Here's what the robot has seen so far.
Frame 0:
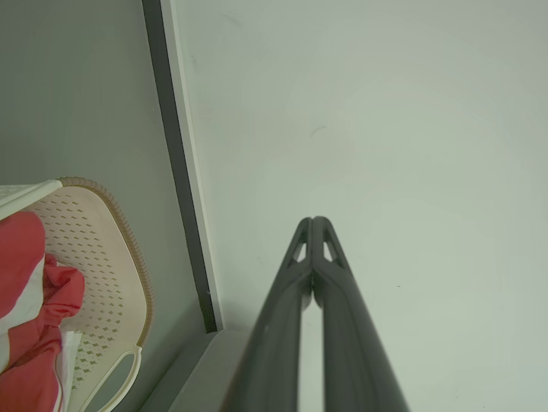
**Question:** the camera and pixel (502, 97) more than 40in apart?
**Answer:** no

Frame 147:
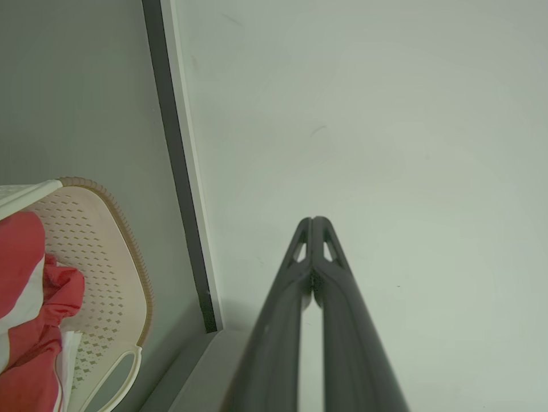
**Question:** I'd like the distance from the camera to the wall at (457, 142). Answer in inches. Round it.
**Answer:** around 18in

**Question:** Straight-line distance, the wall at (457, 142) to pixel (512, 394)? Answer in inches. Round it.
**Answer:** around 23in

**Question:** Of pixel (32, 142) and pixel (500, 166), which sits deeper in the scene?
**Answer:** pixel (500, 166)

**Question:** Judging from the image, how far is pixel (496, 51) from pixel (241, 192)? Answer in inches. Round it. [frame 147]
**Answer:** around 21in

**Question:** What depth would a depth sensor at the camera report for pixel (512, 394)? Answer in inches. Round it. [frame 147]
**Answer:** around 21in

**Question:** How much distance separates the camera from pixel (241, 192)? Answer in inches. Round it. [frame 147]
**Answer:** around 26in

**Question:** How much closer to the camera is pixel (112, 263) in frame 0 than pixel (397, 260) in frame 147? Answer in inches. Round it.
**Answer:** 6in

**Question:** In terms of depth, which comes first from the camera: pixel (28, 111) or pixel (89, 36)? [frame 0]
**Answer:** pixel (28, 111)

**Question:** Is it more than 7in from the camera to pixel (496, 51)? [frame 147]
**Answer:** yes

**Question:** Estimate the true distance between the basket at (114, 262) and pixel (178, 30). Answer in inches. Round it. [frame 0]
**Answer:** around 16in

